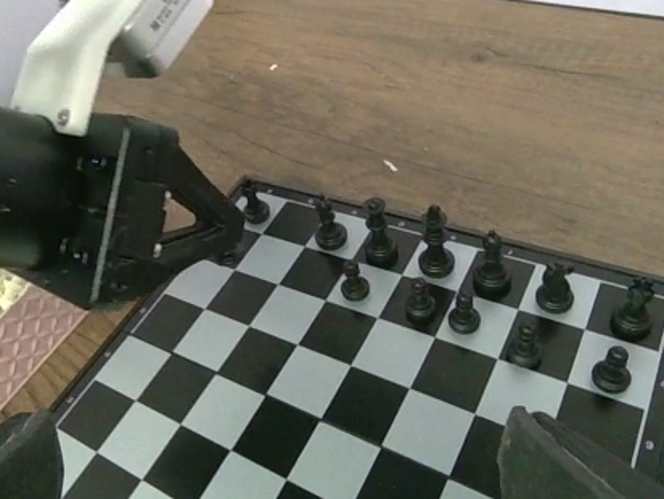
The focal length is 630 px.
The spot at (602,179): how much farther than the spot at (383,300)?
Close to 6.0 cm.
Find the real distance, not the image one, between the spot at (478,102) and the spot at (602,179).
11.5 cm or so.
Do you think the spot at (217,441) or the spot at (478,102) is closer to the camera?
The closer one is the spot at (217,441).
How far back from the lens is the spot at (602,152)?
About 42.1 cm from the camera.
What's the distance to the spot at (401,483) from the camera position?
It's roughly 27.8 cm from the lens.
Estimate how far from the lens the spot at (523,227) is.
About 38.8 cm.
